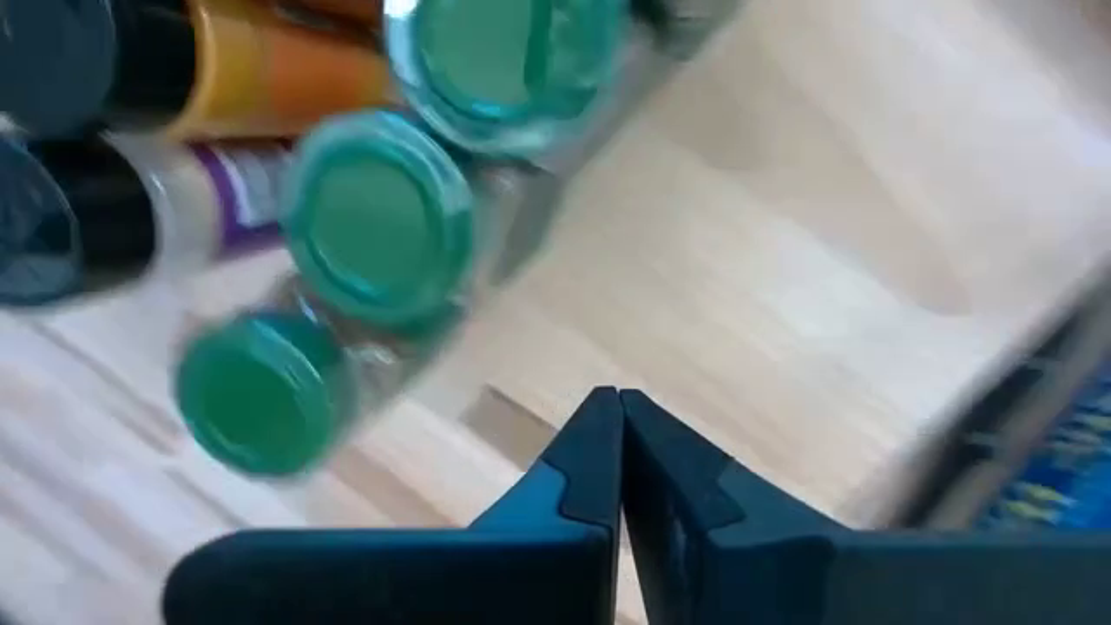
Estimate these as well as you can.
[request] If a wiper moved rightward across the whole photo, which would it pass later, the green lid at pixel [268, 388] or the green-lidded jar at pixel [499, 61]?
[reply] the green-lidded jar
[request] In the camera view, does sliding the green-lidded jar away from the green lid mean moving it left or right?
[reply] right
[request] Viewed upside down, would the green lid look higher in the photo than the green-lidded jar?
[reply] yes
